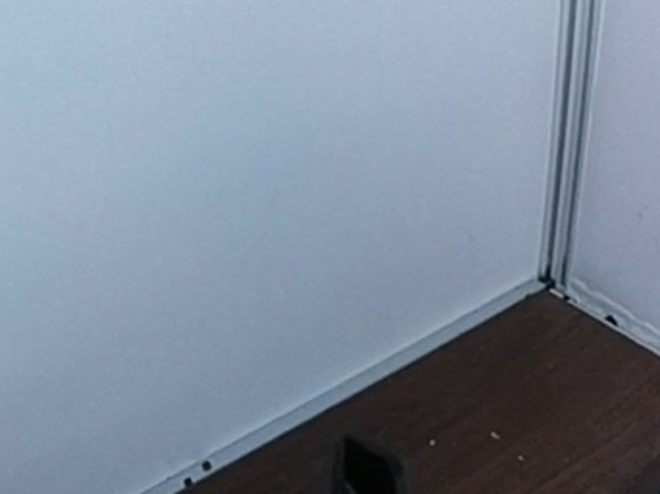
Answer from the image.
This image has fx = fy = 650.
- Give me the range from the camera to the spot at pixel [39, 320]. Give it in inches.
- approx. 18.1 in
- The spot at pixel [322, 343] from the spot at pixel [485, 333], distance (inches)?
- approx. 7.5 in
- What's the distance to the spot at pixel [485, 333] from the camera position (inches)?
- approx. 27.4 in
- Work out how far the spot at pixel [141, 116] is from the camera's viewpoint. Give it in inches.
- approx. 17.9 in
- How far away does the spot at pixel [76, 362] sit from the point where this was shot (inches)?
- approx. 19.3 in
- Estimate the distance from the camera to the spot at pixel [166, 368]. Give it in inches.
- approx. 21.3 in
